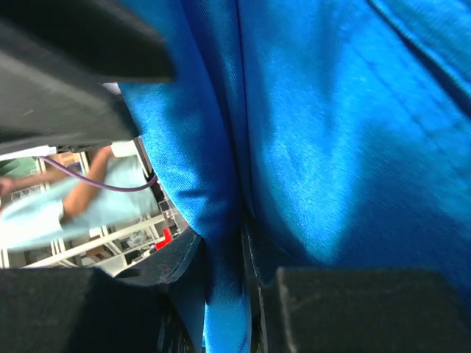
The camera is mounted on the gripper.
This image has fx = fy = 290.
Q1. Robot, is the cloth at (313, 114) under 20 centimetres from your finger tips?
A) No
B) Yes
A1. B

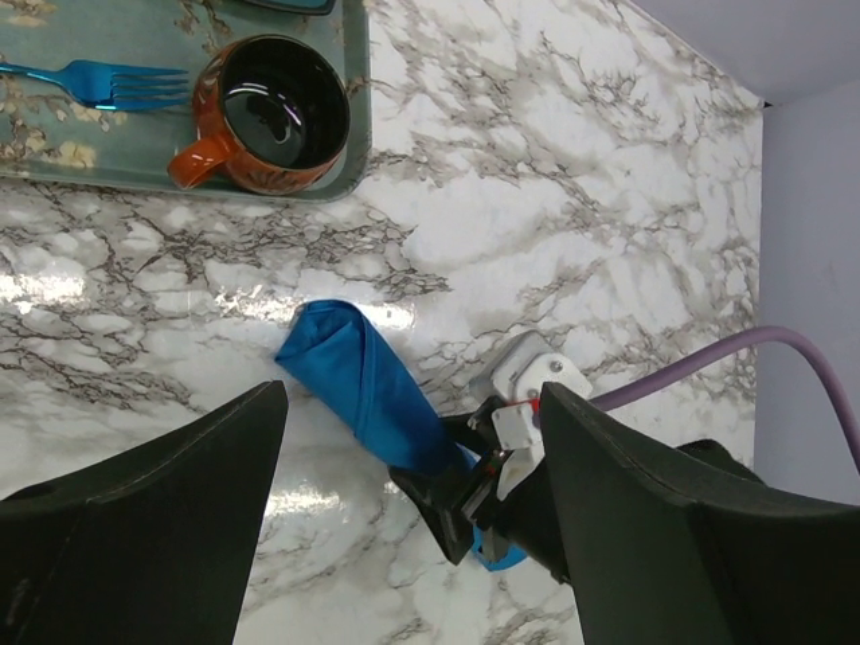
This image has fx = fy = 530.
Q2. Robot, is the bright blue soft cloth napkin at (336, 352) under 9 centimetres from your finger tips?
A) Yes
B) No
A2. B

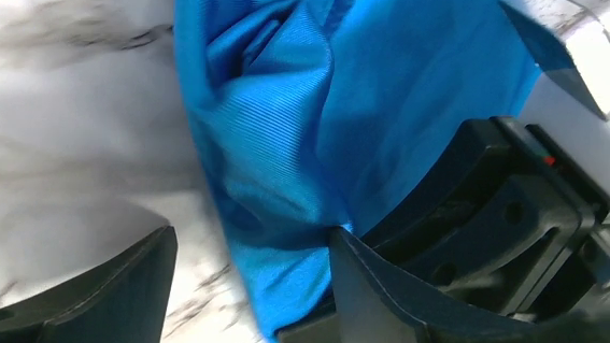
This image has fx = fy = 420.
Q3. Robot, is the bright blue soft cloth napkin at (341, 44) under 3 centimetres from your finger tips?
A) Yes
B) No
A3. B

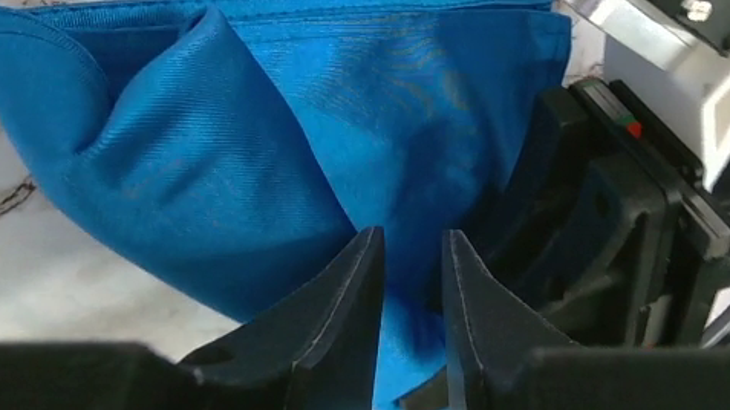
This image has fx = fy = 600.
Q4. Robot, is the blue napkin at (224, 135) under 4 centimetres from your finger tips?
A) No
B) Yes
A4. A

